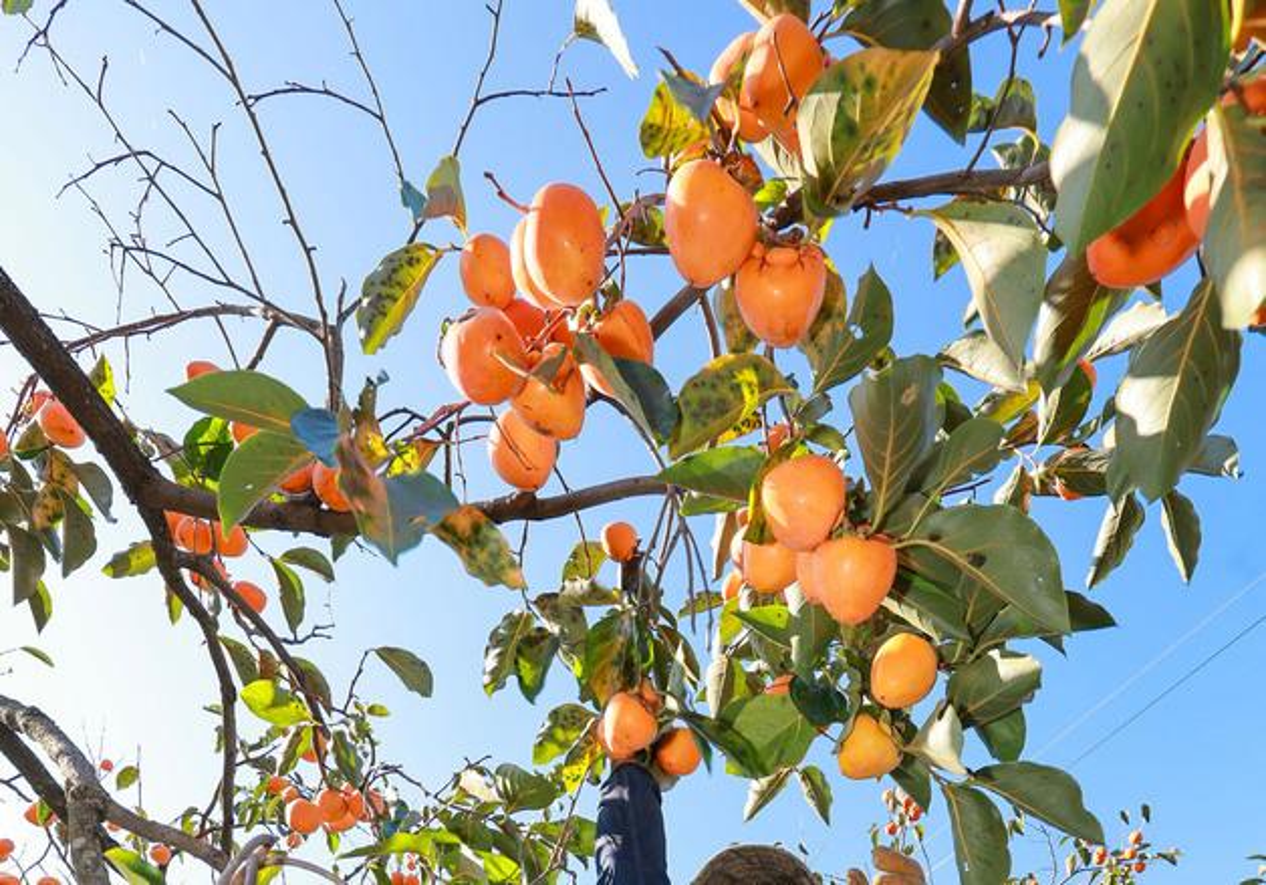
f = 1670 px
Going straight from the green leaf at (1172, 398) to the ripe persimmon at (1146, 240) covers 10.6 cm.
